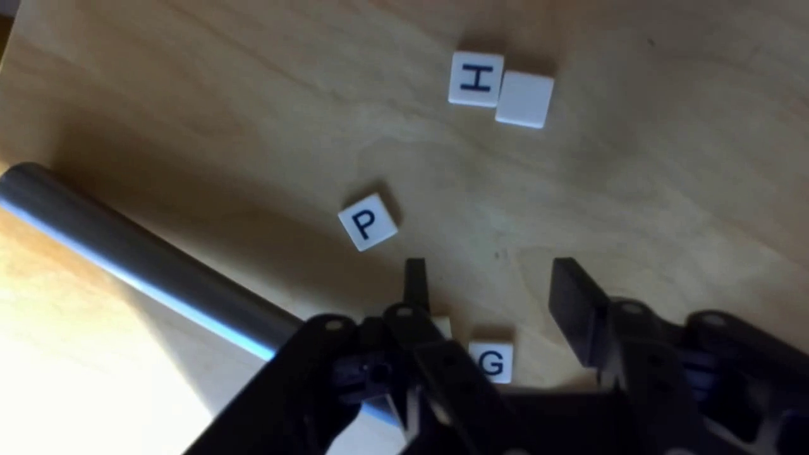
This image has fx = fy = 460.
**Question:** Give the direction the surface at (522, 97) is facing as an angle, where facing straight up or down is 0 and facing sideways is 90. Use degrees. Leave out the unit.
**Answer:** 2

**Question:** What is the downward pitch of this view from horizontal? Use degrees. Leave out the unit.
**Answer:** 76

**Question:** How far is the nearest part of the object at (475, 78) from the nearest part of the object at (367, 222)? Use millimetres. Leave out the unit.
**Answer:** 46

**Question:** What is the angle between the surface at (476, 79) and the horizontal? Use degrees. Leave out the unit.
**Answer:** 2

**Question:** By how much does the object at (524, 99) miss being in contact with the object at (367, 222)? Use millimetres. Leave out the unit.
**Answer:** 55

